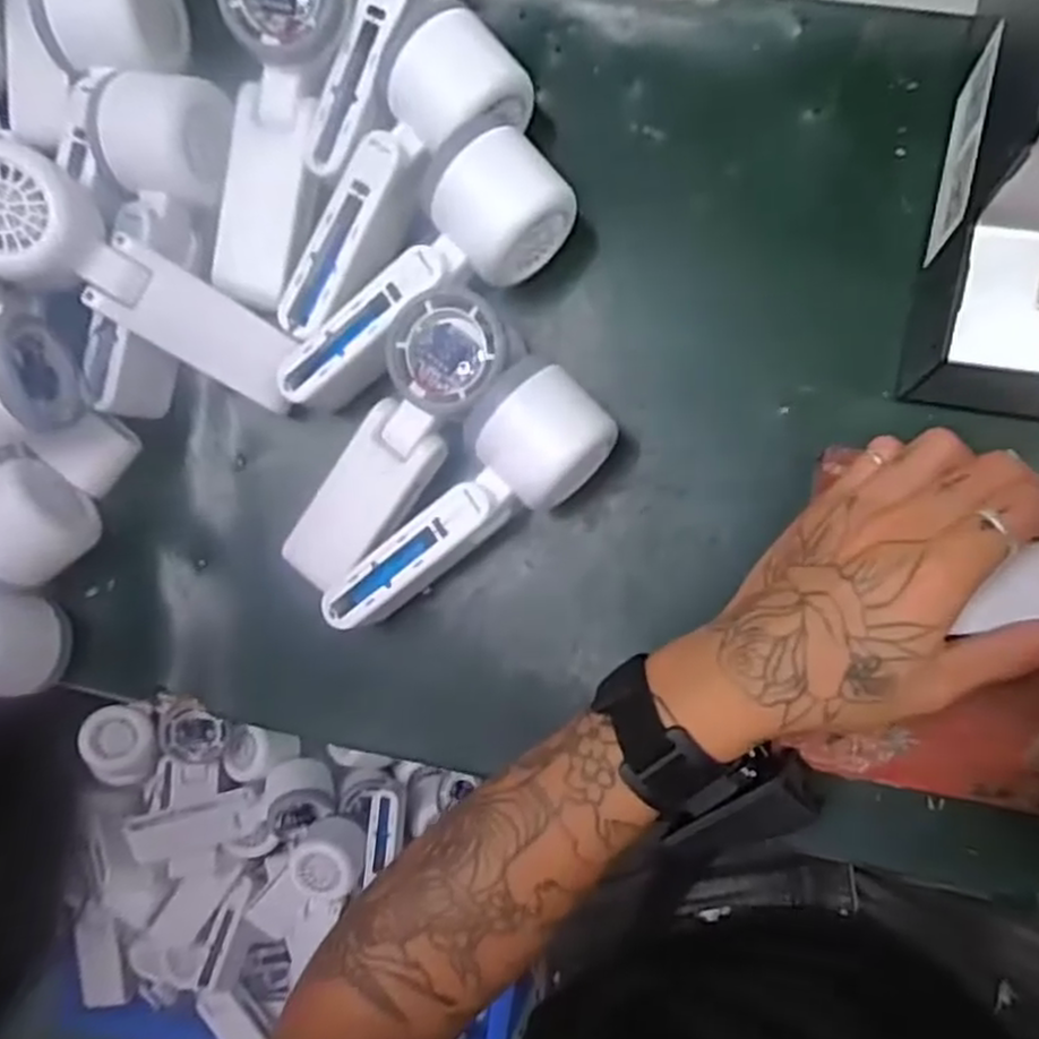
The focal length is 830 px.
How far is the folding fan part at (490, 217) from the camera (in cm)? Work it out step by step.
Opposite edges: (531, 143), (310, 408)
True size ≈ 17.0 cm
Size in the image = √((531 - 310)² + (408 - 143)²) = 345 px
Distance from the camera = focal length × true size / size in the image = 830 × 17.0 / 345 = 40.9 cm
